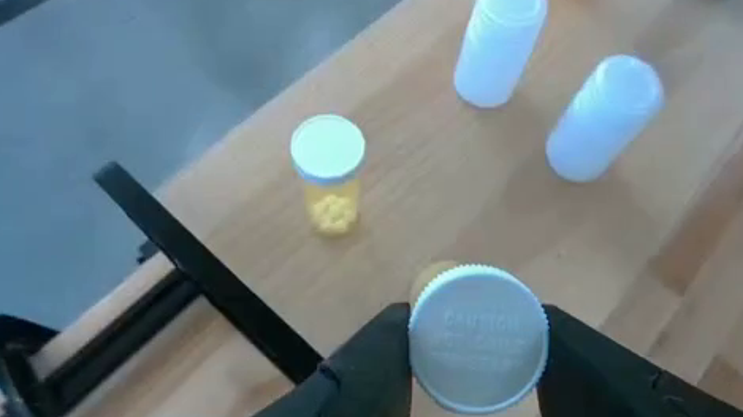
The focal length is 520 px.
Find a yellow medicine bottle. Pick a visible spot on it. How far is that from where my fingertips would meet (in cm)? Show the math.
Where the fingertips would meet: pixel (481, 330), depth ≈ 11.0 cm
Yellow medicine bottle: pixel (476, 336), depth ≈ 9.4 cm
Forward = object depth - fingertip depth = 9.4 - 11.0 = -1.6 cm
Right of the fingertips ≈ -0.2 cm
Down from the fingertips ≈ -0.1 cm
Straight-line distance = sqrt(forward^2 + right^2 + down^2) = sqrt((-1.6)^2 + (-0.2)^2 + (-0.1)^2) = 1.6 cm
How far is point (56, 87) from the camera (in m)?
1.310
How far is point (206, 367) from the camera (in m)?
0.346
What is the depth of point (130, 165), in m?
1.256
